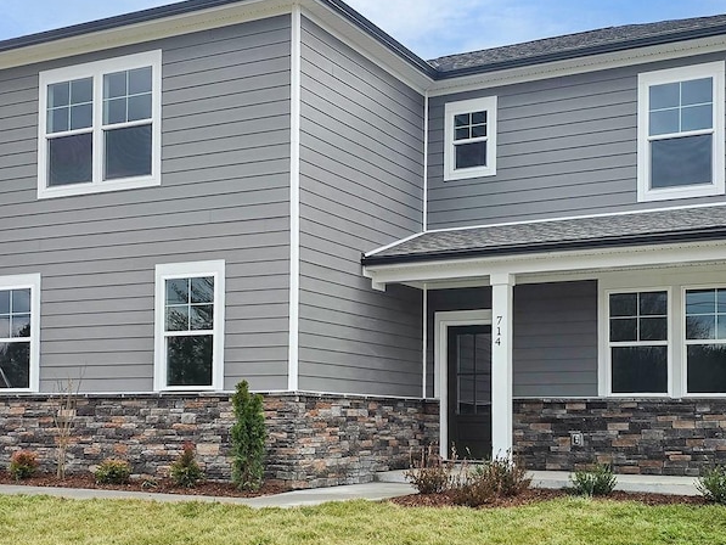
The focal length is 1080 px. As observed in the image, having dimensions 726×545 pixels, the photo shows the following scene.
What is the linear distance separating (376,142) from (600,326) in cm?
375

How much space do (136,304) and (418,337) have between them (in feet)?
12.8

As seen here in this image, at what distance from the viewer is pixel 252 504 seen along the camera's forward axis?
34.4ft

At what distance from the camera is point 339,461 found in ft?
41.9

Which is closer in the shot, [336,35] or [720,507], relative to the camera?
[720,507]

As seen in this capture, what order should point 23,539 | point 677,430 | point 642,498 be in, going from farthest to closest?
1. point 677,430
2. point 642,498
3. point 23,539

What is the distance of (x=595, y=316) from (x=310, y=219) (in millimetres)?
3960

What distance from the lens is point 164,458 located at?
1286 centimetres

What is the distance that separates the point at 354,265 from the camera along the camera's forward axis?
13.5 m

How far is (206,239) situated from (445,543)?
588cm

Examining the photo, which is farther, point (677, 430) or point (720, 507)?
point (677, 430)

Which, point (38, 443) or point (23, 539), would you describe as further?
point (38, 443)

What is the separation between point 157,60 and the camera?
13.5 metres

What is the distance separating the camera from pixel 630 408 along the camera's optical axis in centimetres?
1335

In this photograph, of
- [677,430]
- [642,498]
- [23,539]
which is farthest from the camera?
[677,430]

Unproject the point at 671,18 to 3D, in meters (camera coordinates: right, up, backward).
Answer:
(4.37, 3.58, -15.11)

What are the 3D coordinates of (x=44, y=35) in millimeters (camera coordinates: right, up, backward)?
(-4068, 3023, -13929)

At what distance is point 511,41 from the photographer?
1752cm

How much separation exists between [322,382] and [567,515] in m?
4.10

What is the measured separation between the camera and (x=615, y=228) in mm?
12750

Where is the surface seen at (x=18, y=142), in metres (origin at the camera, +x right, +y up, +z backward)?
(-4.62, 1.74, -14.64)

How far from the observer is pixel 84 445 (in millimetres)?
13540

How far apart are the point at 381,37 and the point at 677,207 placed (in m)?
4.31
